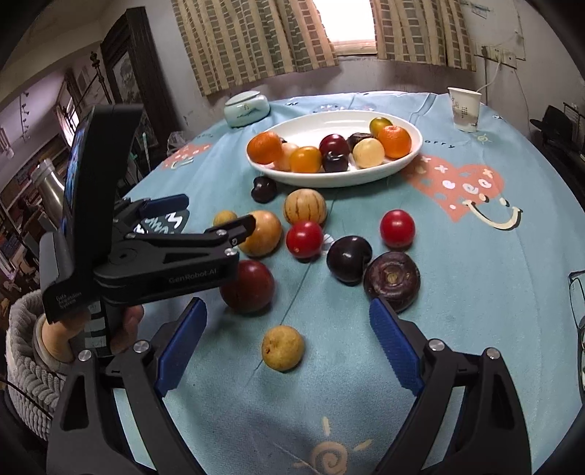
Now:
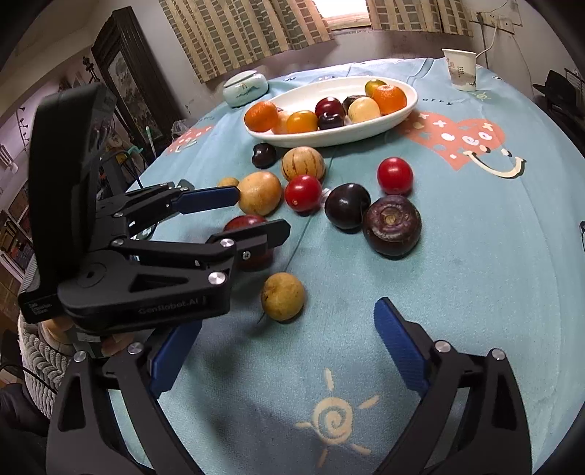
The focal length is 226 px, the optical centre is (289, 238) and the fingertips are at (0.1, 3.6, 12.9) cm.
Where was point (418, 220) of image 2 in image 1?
[418, 278]
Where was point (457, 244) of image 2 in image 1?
[452, 300]
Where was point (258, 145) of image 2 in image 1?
[258, 178]
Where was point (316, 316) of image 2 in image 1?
[315, 368]
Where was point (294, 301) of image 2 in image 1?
[295, 355]
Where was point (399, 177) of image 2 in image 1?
[401, 231]
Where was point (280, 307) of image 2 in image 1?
[281, 360]
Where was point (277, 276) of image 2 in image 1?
[279, 330]
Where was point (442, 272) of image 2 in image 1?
[435, 329]
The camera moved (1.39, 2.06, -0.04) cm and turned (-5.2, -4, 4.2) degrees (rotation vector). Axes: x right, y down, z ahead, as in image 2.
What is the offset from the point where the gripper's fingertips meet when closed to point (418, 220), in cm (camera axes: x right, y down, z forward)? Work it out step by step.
Same point in image 1: (418, 278)
Lens distortion: too large to triangulate
Estimated depth ≈ 12.7 cm
Right of the camera ≈ 8.2 cm
Down from the camera ≈ -1.2 cm
From the fingertips = (right, down, depth) - fingertips = (8.2, -1.2, 12.7) - (0.1, 3.6, 12.9) = (8.1, -4.8, -0.2) cm
Would closing now pinch that exact spot? no
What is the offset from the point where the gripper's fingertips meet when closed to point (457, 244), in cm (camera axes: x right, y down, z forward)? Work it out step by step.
Same point in image 1: (452, 300)
Lens distortion: too large to triangulate
Estimated depth ≈ 12.1 cm
Right of the camera ≈ 11.4 cm
Down from the camera ≈ 0.4 cm
From the fingertips = (right, down, depth) - fingertips = (11.4, 0.4, 12.1) - (0.1, 3.6, 12.9) = (11.3, -3.2, -0.8) cm
Would closing now pinch that exact spot? no
